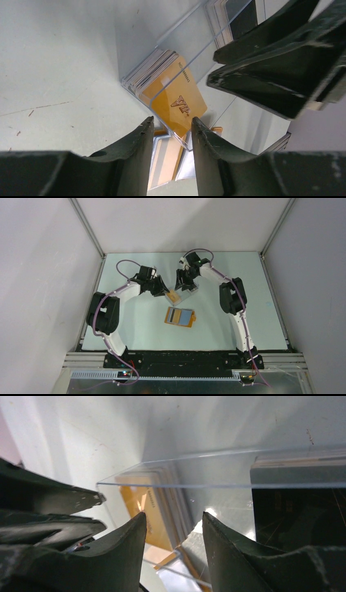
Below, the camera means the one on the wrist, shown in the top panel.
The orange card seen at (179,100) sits 43 mm from the gripper's fingertips.
